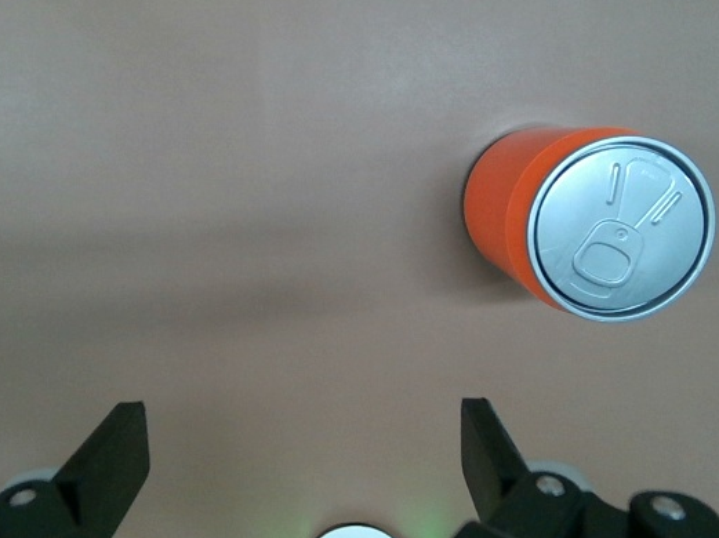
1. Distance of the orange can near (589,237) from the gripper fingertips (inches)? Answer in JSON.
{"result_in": 15.0}
